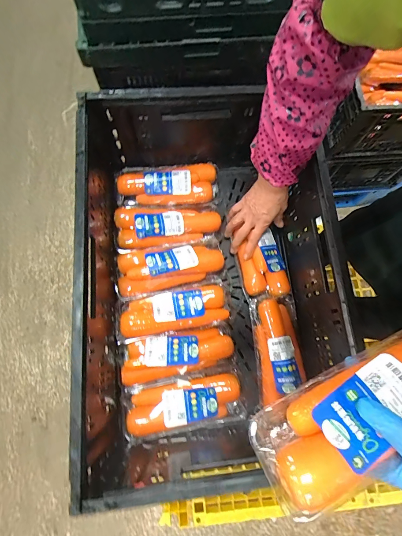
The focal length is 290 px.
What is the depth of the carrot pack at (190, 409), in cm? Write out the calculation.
Edges: (125, 418), (240, 389)
Actual span ≈ 22.6 cm
Apparent span = sqrt((240 - 125)^2 + (418 - 389)^2) = 119 px
Distance = focal length * actual span / apparent span = 290 * 22.6 / 119 = 55.1 cm
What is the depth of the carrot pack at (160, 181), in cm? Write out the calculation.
Edges: (116, 188), (215, 181)
Actual span ≈ 22.4 cm
Apparent span = sqrt((215 - 116)^2 + (188 - 181)^2) = 99 px
Distance = focal length * actual span / apparent span = 290 * 22.4 / 99 = 65.6 cm
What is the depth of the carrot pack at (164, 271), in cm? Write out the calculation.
Edges: (117, 281), (223, 255)
Actual span ≈ 22.7 cm
Apparent span = sqrt((223 - 117)^2 + (281 - 255)^2) = 109 px
Distance = focal length * actual span / apparent span = 290 * 22.7 / 109 = 60.4 cm
